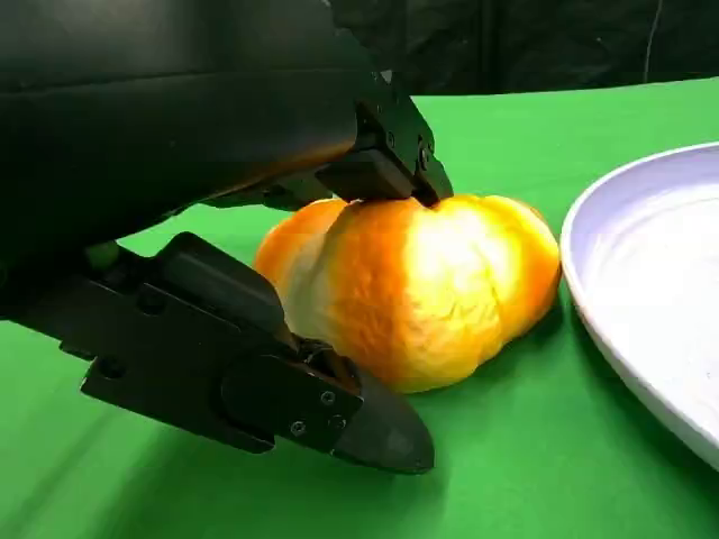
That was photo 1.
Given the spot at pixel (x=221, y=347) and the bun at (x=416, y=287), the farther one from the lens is the bun at (x=416, y=287).
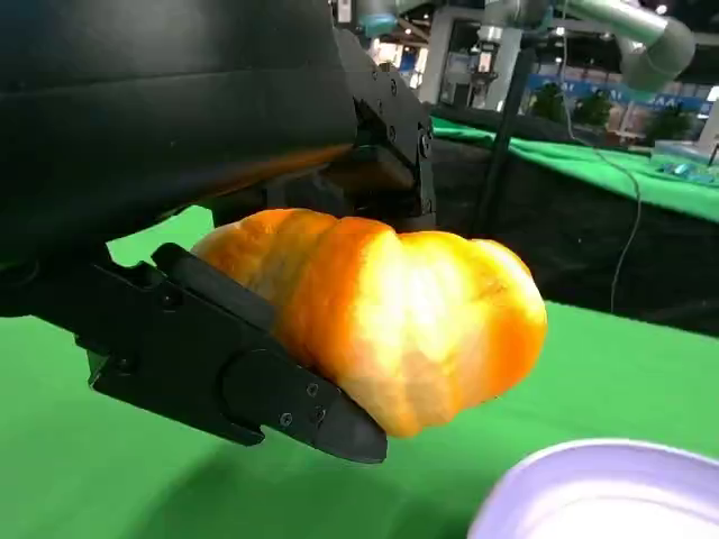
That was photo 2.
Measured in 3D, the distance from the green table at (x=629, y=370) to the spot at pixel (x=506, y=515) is 21 cm.
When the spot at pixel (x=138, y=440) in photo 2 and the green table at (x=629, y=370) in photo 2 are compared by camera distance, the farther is the green table at (x=629, y=370) in photo 2.
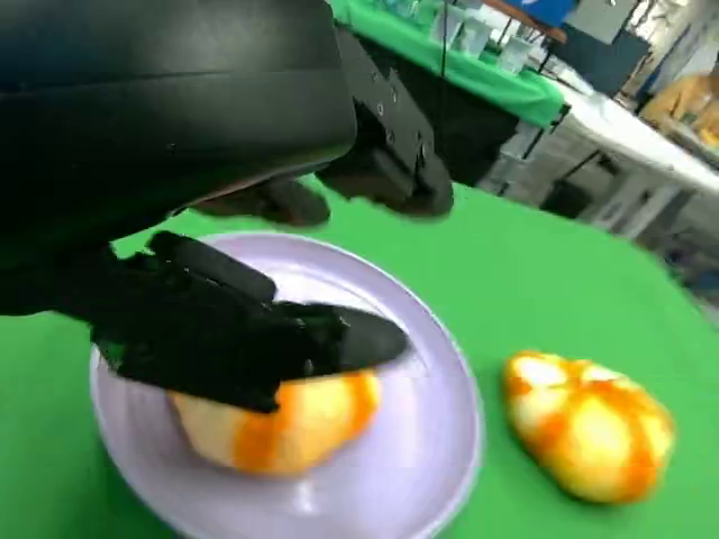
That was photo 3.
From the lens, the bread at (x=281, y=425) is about 18 cm away.
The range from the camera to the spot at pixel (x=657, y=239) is 242 cm.
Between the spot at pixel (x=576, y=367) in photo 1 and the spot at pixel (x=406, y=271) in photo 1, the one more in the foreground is the spot at pixel (x=406, y=271) in photo 1.
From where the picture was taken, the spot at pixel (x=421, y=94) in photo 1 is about 80 cm away.
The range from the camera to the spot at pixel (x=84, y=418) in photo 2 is 20 cm.
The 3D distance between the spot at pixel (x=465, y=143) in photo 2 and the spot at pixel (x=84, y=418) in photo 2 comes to 73 cm.
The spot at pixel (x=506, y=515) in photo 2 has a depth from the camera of 16 cm.
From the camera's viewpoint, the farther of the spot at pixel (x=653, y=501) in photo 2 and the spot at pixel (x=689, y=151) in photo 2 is the spot at pixel (x=689, y=151) in photo 2.
